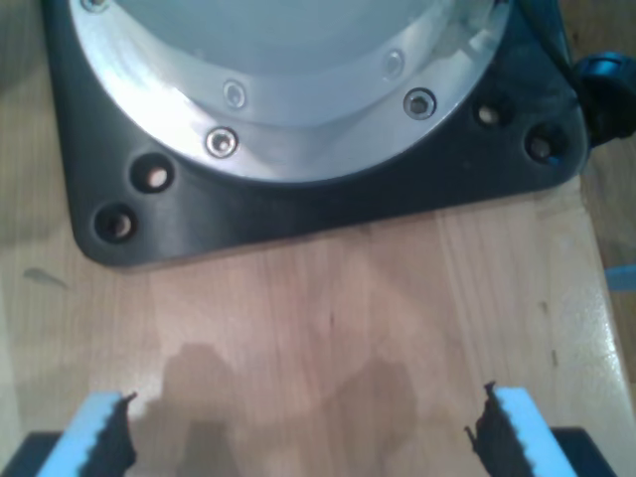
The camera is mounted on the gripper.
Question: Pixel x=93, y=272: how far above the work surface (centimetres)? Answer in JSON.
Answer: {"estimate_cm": 0.0}

